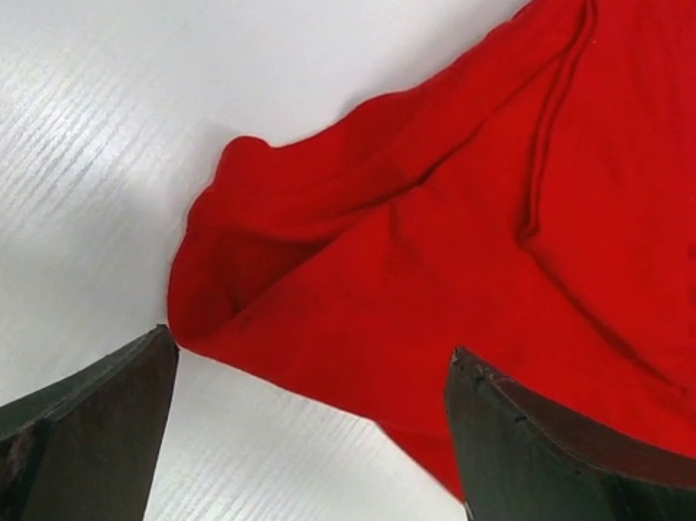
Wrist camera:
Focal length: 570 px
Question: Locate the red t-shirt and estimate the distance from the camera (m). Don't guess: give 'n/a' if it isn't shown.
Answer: column 507, row 197, 0.25 meters

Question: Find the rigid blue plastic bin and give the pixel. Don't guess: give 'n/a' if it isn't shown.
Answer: n/a

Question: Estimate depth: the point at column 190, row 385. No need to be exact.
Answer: About 0.20 meters.

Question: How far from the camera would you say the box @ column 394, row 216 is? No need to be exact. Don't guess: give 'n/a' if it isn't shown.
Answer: n/a

